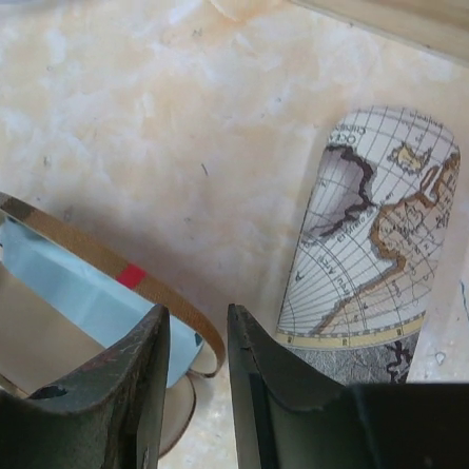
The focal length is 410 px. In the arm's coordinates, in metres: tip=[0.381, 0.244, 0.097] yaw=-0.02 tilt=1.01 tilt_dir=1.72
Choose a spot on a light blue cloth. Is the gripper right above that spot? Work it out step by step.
Light blue cloth: at (101, 306)
Where the gripper would land: (239, 309)
Offset right in the image ~ -0.076 m
Offset up in the image ~ 0.001 m
Image right, in the arm's axes = (cos(yaw), sin(yaw)) = (cos(-0.02), sin(-0.02)) = (1.000, -0.020)
Image up, in the arm's axes = (-sin(yaw), cos(yaw)) = (0.020, 1.000)
Move = offset right * image right + offset up * image up = -0.076 * (1.000, -0.020) + 0.001 * (0.020, 1.000) = (-0.076, 0.003) m
Target = tip + move = (0.381, 0.244) + (-0.076, 0.003) = (0.305, 0.247) m
Length of the move = sqrt((-0.076)**2 + 0.003**2) = 0.076 m
Lined up (within 0.02 m)? 0.076 >= 0.02, so no
